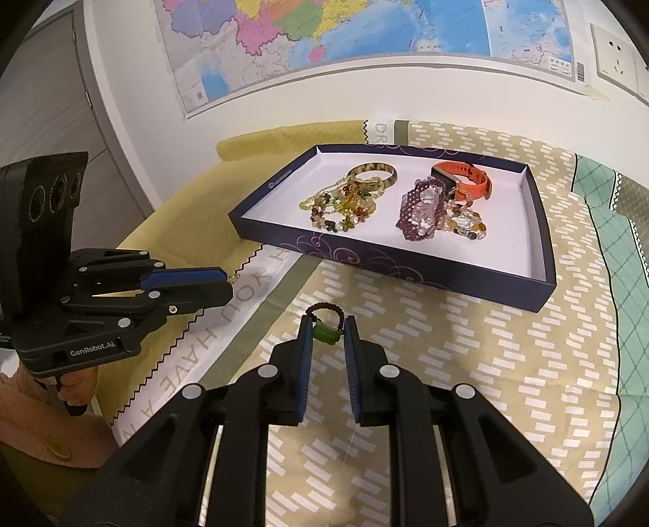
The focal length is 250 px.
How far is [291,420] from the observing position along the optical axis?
6.7 cm

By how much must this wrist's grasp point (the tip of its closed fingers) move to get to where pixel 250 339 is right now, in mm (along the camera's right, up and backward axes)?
(-57, -22, -43)

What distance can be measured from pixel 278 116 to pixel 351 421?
528 mm

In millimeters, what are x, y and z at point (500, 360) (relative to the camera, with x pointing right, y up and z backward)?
(106, -61, -117)

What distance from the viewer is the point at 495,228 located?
0.190 m

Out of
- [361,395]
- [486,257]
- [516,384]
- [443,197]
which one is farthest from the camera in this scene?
[443,197]

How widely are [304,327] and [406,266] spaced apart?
92 mm

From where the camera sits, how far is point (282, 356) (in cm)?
9.0

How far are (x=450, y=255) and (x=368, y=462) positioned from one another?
0.160 meters

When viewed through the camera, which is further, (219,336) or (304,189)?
(304,189)

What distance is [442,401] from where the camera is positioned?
0.219ft

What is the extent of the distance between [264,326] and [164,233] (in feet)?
0.922

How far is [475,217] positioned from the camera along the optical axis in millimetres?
199

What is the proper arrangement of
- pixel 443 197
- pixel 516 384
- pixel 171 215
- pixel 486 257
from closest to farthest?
pixel 516 384
pixel 486 257
pixel 443 197
pixel 171 215

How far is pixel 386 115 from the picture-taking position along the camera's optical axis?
1.144 feet

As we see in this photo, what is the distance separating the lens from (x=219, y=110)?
514 mm

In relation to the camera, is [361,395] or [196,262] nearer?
[361,395]

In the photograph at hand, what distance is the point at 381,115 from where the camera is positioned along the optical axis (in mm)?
352

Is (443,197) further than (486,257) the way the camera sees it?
Yes

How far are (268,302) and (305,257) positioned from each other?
0.054 metres

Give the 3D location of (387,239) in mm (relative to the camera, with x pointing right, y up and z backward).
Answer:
(54, 18, -213)

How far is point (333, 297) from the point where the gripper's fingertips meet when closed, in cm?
5.6

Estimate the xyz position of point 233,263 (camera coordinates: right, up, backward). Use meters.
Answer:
(-0.094, -0.003, -0.240)

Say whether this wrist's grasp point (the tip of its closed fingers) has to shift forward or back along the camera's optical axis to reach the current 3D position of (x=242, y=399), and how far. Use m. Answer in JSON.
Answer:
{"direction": "back", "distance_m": 0.065}

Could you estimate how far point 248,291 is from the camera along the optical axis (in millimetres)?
208

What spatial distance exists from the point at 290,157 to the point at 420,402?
0.458m

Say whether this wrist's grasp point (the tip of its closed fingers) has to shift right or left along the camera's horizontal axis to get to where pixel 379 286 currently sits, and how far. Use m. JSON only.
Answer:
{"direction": "right", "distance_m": 0.038}
